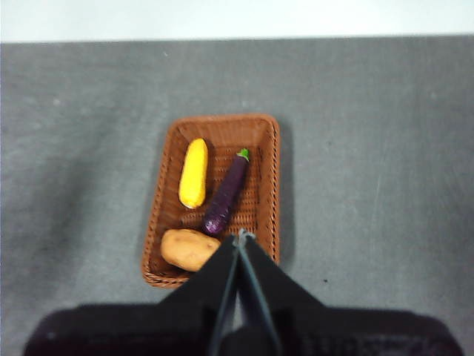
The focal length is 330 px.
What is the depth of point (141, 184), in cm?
59.8
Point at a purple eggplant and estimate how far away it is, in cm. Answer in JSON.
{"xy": [227, 195], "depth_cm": 52.0}
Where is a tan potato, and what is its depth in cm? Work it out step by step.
Pixel: (190, 248)
Opposite edges: (180, 268), (195, 231)
Size in pixels = √((195 − 180)² + (268 − 231)²) = 40 px
True size ≈ 5.4 cm
Depth = focal length × true size / size in pixels = 330 × 5.4 / 40 = 44.6 cm
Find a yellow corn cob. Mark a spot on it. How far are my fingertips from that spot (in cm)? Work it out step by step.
Where the fingertips would meet: pixel (242, 241), depth ≈ 13.4 cm
Yellow corn cob: pixel (195, 173), depth ≈ 54.1 cm
Forward = object depth − fingertip depth = 54.1 − 13.4 = 40.7 cm
Right of the fingertips ≈ -7.7 cm
Down from the fingertips ≈ -3.2 cm
Total distance = √(forward² + right² + down²) = √(40.7² + (-7.7)² + (-3.2)²) = 41.5 cm
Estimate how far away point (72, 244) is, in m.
0.56
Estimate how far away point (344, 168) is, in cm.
57.4
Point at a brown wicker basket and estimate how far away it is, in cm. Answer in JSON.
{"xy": [259, 147], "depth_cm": 59.9}
